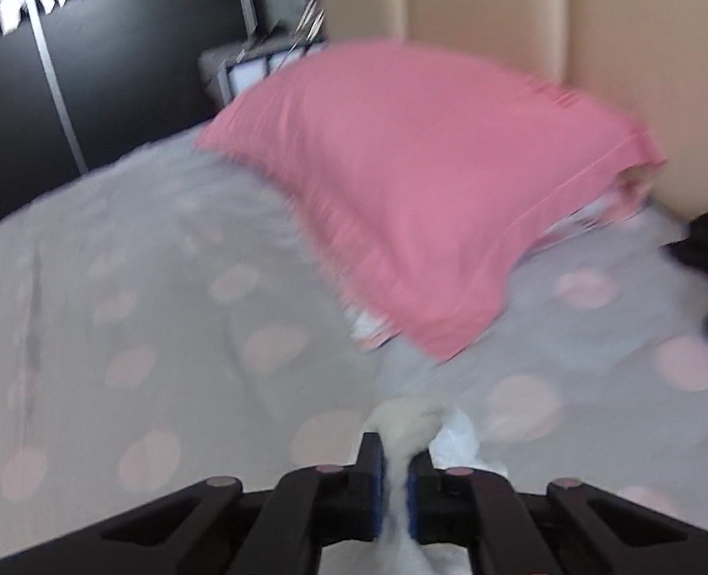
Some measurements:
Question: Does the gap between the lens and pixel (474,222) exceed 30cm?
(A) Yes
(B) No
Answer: A

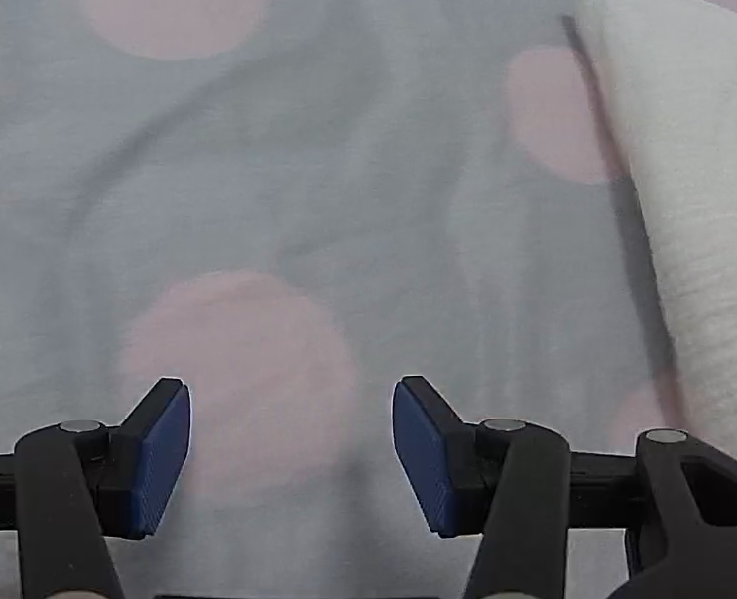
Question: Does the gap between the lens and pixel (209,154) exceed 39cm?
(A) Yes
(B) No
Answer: B

